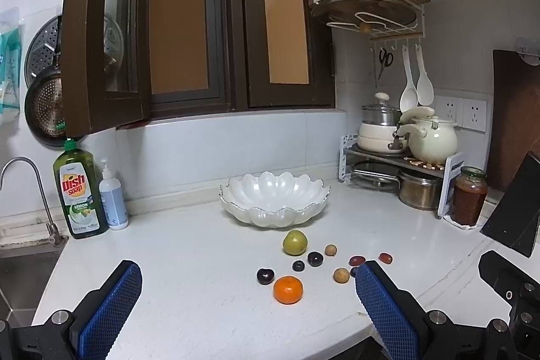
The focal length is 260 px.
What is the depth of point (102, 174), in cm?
57.1
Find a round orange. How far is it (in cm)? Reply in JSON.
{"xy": [287, 289], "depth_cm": 35.3}
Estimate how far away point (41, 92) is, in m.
0.480
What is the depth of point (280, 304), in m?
0.359
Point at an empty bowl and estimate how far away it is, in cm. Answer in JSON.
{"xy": [274, 199], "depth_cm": 73.6}
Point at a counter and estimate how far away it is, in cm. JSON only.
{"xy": [184, 306], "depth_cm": 35.9}
